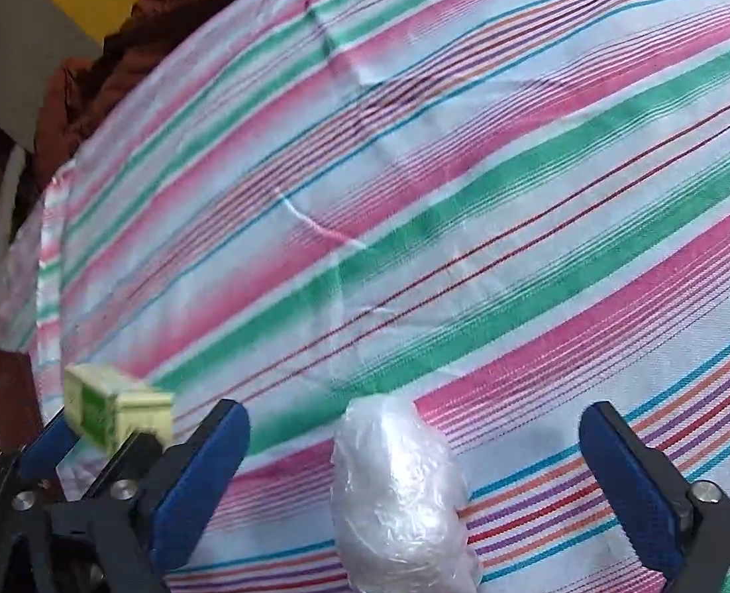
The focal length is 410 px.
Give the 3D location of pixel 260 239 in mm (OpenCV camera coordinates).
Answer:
(-51, -27, 191)

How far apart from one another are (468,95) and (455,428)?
138mm

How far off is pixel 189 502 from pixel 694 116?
213mm

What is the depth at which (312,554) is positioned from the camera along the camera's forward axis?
0.143 m

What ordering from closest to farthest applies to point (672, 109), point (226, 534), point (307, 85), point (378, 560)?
point (378, 560)
point (672, 109)
point (226, 534)
point (307, 85)

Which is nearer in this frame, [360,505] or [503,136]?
[360,505]

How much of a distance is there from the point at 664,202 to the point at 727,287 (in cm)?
3.9

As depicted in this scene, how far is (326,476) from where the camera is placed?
0.149 metres

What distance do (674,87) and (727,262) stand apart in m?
0.081

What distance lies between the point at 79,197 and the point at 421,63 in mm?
328

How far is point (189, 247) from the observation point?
0.213 meters

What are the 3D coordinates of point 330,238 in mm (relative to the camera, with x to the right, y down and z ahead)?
(-15, -25, 174)

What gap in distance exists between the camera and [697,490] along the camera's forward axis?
56mm

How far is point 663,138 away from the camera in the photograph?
118mm

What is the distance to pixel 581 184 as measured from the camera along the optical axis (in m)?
0.131

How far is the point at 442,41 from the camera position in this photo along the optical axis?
6.80 inches

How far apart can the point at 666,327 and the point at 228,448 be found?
0.140m

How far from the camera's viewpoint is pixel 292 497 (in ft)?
0.502

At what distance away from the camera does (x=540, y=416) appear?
4.78 inches

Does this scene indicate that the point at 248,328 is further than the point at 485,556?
Yes

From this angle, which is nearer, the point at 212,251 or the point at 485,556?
the point at 485,556

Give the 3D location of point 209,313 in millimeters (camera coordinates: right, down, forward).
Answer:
(-79, 9, 195)

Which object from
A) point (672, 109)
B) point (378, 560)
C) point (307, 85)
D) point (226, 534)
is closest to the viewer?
point (378, 560)
